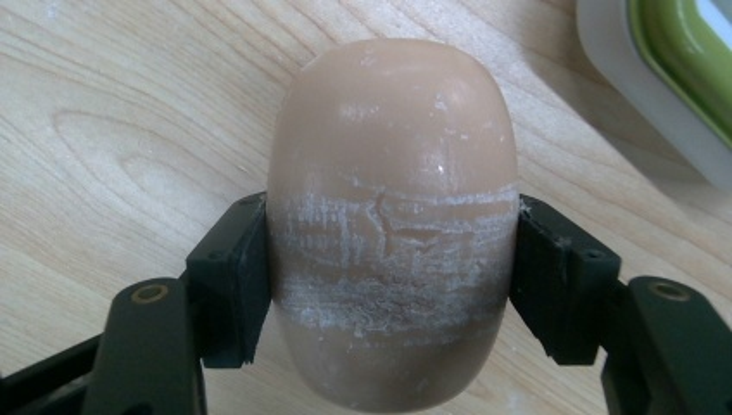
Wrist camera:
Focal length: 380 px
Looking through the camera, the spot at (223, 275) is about 6.3 cm away.
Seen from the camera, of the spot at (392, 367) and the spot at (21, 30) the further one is the spot at (21, 30).
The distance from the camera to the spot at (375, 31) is 10.4 cm.
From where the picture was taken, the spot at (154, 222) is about 12.1 cm away.
